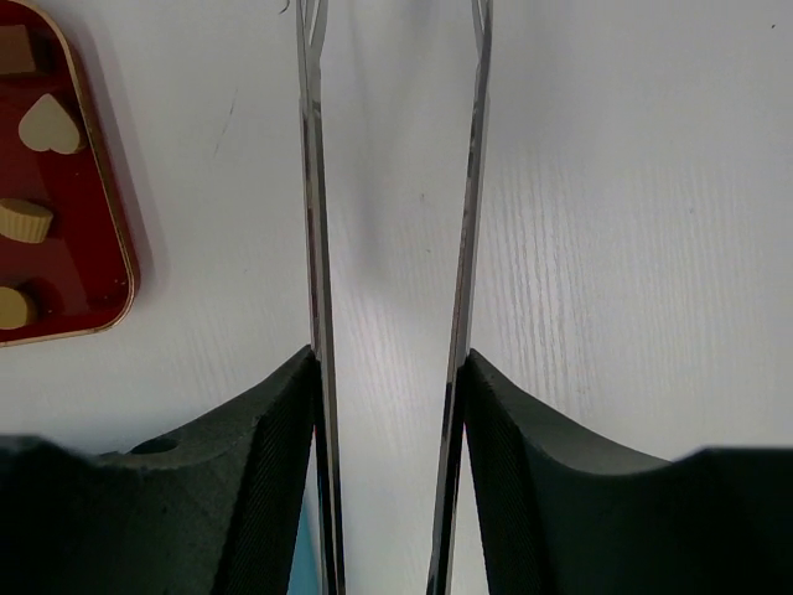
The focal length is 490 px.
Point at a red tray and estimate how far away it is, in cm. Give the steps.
Position in the image: (78, 275)
Opposite edges: (68, 46), (68, 335)
Apparent size = 335 - 46 = 289 px
Actual size: about 14.8 cm
Distance from the camera = focal length * actual size / apparent size = 490 * 14.8 / 289 = 25.1 cm
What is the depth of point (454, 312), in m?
0.27
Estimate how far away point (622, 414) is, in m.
0.28
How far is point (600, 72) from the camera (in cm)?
24.2
